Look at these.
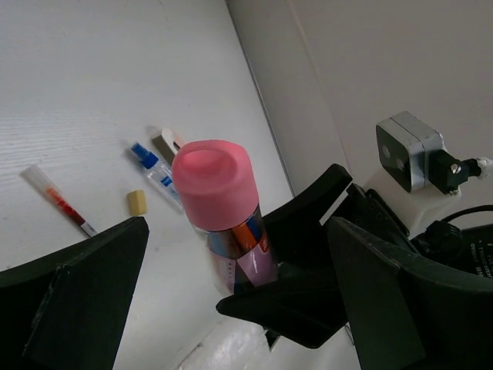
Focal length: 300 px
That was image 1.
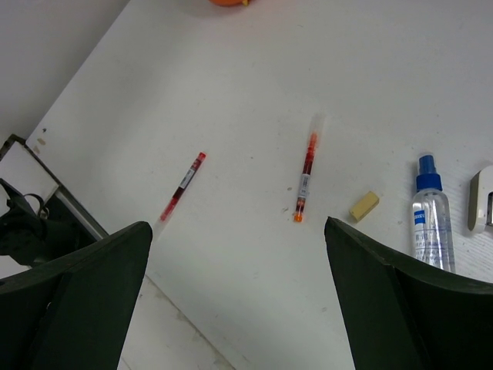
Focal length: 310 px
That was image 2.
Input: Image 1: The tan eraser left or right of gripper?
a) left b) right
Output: a
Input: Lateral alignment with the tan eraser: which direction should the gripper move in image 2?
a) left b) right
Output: b
